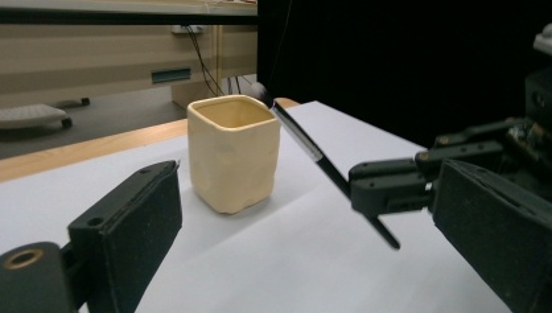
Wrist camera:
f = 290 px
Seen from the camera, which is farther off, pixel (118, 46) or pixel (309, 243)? pixel (118, 46)
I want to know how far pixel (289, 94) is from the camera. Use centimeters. approximately 154.9cm
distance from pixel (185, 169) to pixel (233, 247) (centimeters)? approximately 15.0cm
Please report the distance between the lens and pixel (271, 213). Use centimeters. approximately 33.4cm
